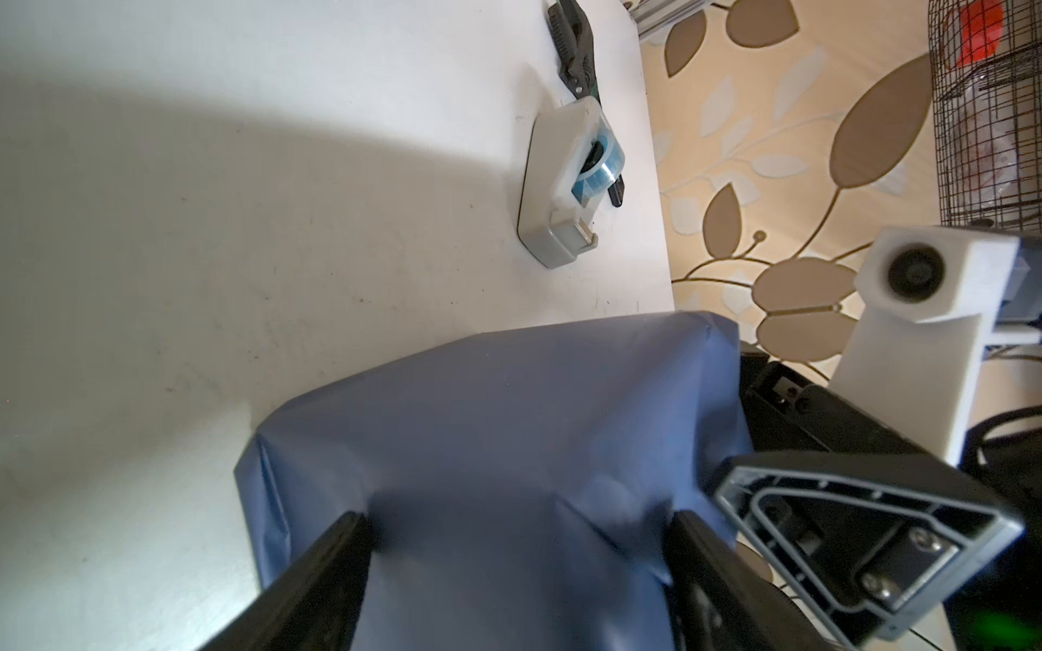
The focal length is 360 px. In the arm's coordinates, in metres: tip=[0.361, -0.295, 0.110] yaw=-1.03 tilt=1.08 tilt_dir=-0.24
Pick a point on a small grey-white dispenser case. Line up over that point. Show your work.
Small grey-white dispenser case: pixel (563, 191)
Where the gripper would land: (517, 534)
Error right in the picture ≈ 0.128 m
Error up in the picture ≈ 0.174 m
Picture right, in the arm's axes = (cos(yaw), sin(yaw)) = (cos(-1.03), sin(-1.03)) = (0.515, -0.857)
Picture up, in the arm's axes = (-sin(yaw), cos(yaw)) = (0.857, 0.515)
Move = error right * picture right + error up * picture up = 0.128 * (0.515, -0.857) + 0.174 * (0.857, 0.515) = (0.215, -0.020) m
Goal = tip + move = (0.361, -0.295) + (0.215, -0.020) = (0.576, -0.315) m
Length of the move = sqrt(0.215^2 + (-0.020)^2) = 0.216 m
Lined up before moving (within 0.02 m)? 0.216 >= 0.02, so no
